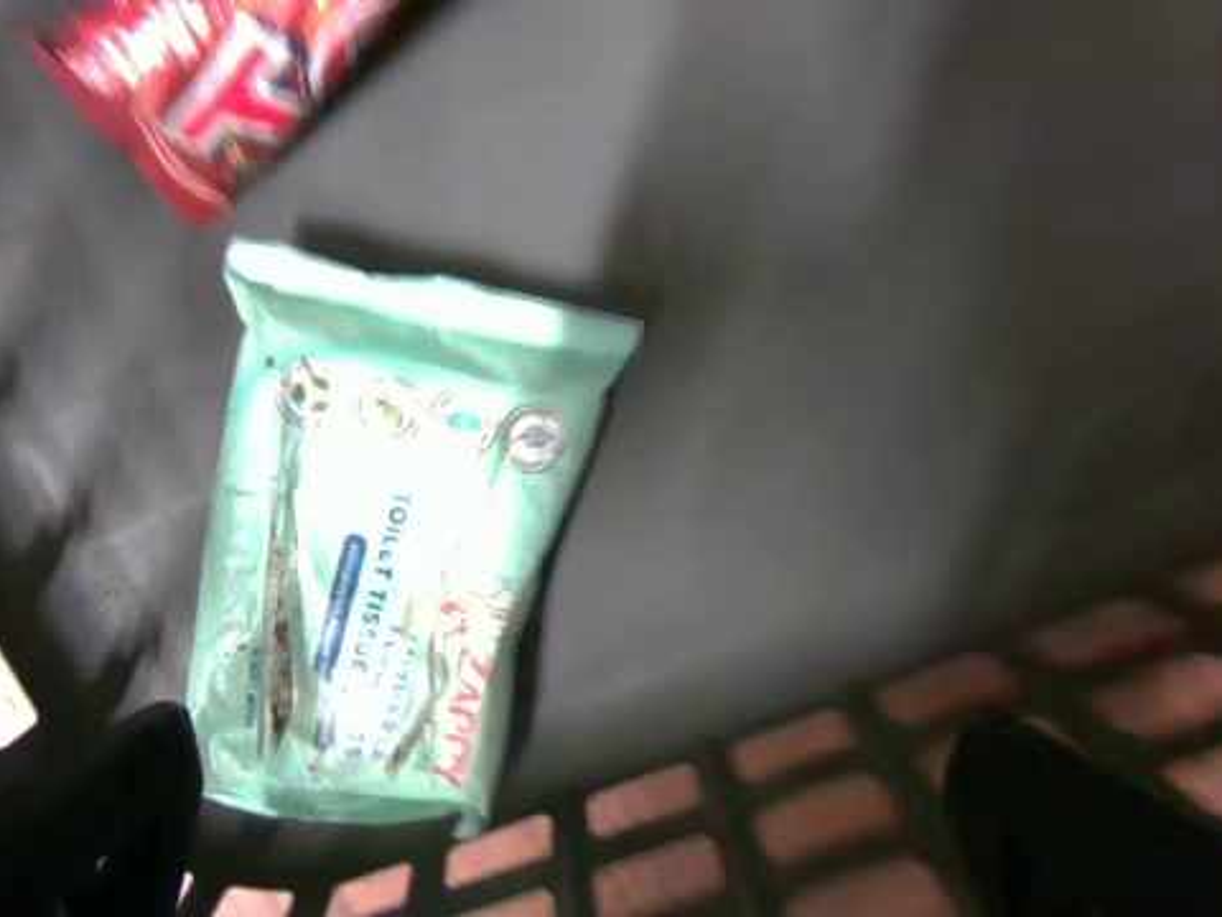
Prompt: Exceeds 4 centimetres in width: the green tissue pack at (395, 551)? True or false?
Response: true

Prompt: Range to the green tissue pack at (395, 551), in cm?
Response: 17.8 centimetres

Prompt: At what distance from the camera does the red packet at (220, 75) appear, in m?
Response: 0.160 metres

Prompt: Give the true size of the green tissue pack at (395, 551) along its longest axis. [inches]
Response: 4.8 inches

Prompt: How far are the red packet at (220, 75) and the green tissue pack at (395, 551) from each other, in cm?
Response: 10.1 centimetres

